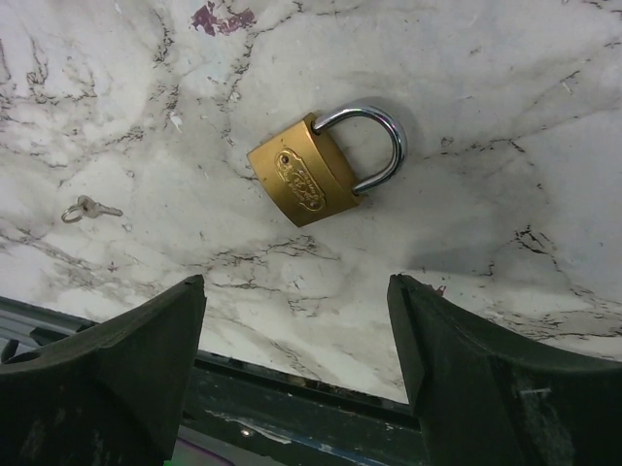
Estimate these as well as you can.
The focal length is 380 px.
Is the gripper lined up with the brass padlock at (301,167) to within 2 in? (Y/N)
Y
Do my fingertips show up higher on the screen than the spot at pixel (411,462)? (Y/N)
Y
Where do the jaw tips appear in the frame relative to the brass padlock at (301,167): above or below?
below
